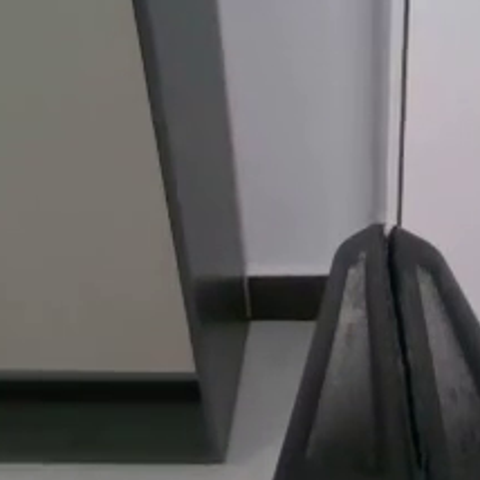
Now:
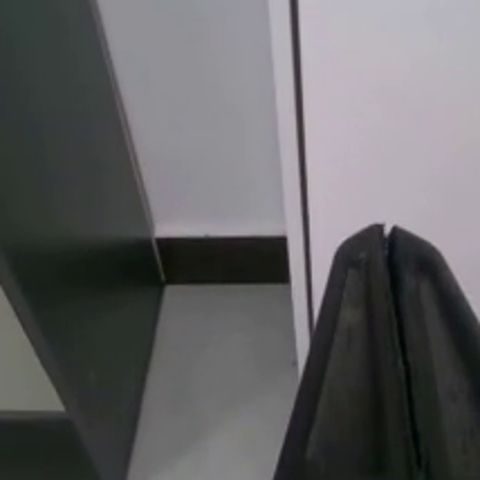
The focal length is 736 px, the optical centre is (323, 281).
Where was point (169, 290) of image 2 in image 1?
[253, 325]
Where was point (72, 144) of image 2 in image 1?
[215, 174]
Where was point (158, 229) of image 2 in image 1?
[249, 269]
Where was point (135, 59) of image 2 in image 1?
[251, 127]
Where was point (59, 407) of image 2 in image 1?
[196, 368]
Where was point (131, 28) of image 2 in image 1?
[250, 103]
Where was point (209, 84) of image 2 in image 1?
[304, 146]
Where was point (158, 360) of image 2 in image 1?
[251, 370]
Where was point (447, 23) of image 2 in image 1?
out of view
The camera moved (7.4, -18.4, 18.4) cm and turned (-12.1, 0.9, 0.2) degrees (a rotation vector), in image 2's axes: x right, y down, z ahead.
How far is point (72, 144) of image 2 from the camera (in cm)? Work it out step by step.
In image 1: (215, 174)
Lens distortion: small
Corrected for the turn = (215, 174) rotated by (12.1, -0.9, -0.2) degrees = (196, 8)
Shift in y = 8 - 144 = -136 px
Pixels from centre = 8 - 281 = -273 px
Depth = (focal length * move down - pixels from centre * move ahead) / shift = (736 * (-18.4) - (-273) * 18.4) / (-136) = (-13542.4 - (-5023.2)) / (-136) = -8519.2 / (-136) = 62.6 cm
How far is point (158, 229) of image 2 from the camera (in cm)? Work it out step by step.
In image 1: (249, 269)
Lens distortion: small
Corrected for the turn = (249, 269) rotated by (12.1, -0.9, -0.2) degrees = (235, 111)
Shift in y = 111 - 229 = -118 px
Pixels from centre = 111 - 281 = -170 px
Depth = (focal length * move down - pixels from centre * move ahead) / shift = (736 * (-18.4) - (-170) * 18.4) / (-118) = (-13542.4 - (-3128)) / (-118) = -10414.4 / (-118) = 88.3 cm
